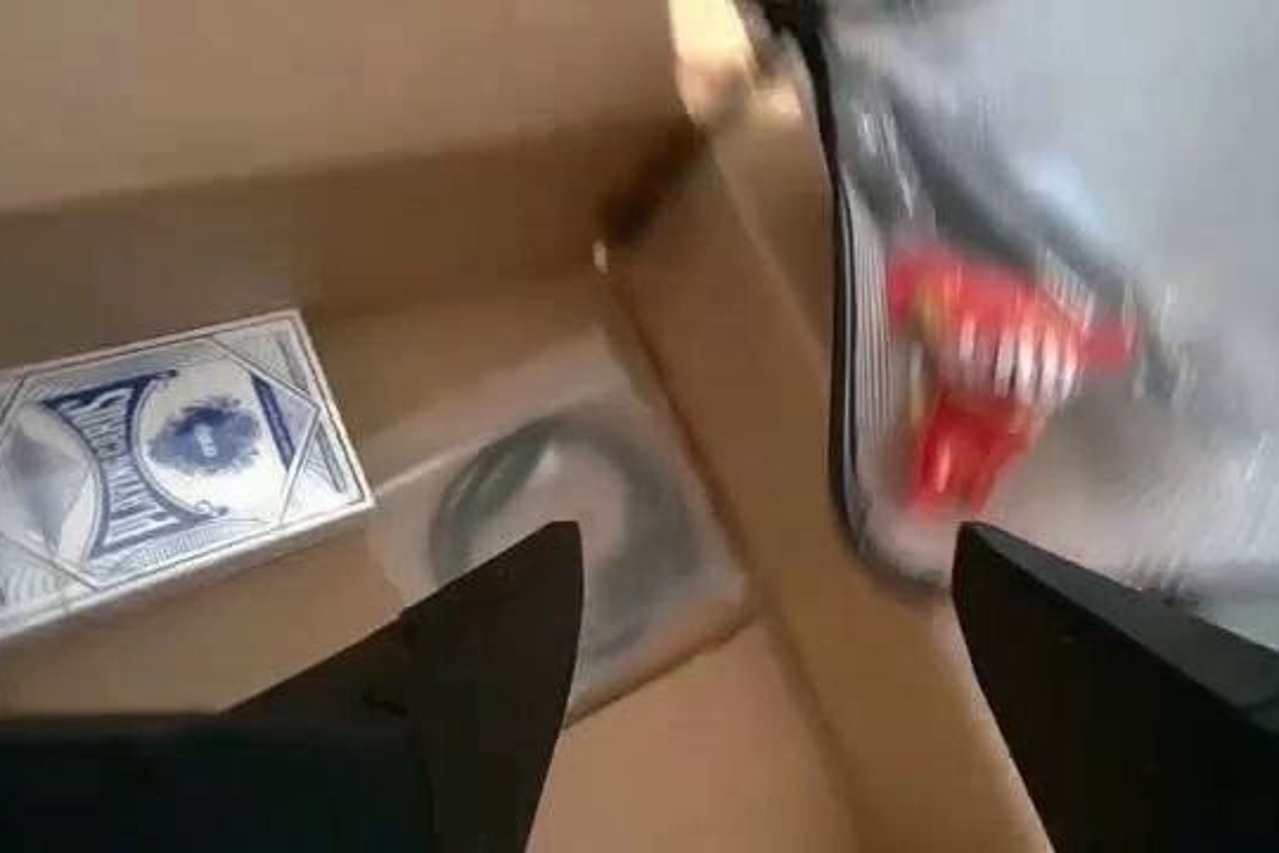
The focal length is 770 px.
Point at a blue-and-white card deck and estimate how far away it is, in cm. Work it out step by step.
Position in the image: (152, 463)
Endpoints: (89, 354), (168, 582)
Span in the image = √((168 − 89)² + (582 − 354)²) = 241 px
Physical span ≈ 6.4 cm
Distance = focal length × physical span / span in the image = 770 × 6.4 / 241 = 20.4 cm
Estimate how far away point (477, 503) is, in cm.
25.3
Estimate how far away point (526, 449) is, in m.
0.266
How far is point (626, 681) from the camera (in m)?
0.258
